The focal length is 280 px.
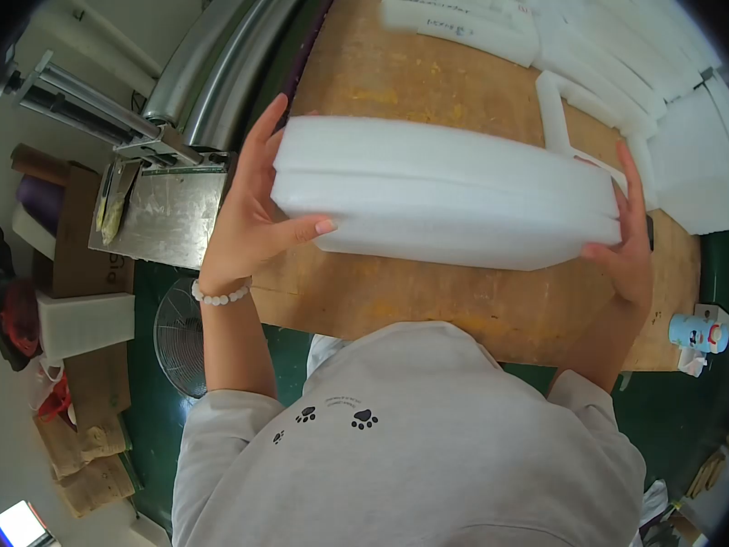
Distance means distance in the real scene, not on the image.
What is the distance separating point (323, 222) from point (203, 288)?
4.92 inches

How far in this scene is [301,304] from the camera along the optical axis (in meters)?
0.383

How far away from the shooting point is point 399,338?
1.088 feet

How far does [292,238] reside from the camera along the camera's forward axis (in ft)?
0.685

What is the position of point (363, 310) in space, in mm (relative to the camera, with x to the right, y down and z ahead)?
(-2, 51, 382)

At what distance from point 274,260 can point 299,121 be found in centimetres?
23.7

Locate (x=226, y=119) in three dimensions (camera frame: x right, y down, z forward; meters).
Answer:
(-0.197, -0.228, 0.325)

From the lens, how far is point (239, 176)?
19.7 centimetres

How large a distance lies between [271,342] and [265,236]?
3.106 feet

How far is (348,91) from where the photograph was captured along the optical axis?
15.34 inches

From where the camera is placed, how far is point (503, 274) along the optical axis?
1.218 ft

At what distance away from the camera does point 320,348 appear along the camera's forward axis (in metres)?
0.471

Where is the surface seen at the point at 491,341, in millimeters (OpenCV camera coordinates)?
(189, 98, 377)

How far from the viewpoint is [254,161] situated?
0.195m

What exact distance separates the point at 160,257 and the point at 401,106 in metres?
0.415

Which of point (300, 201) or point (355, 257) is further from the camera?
point (355, 257)

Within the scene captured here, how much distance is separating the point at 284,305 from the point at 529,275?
0.366m

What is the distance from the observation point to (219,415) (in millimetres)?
235

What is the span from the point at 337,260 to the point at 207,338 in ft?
0.657
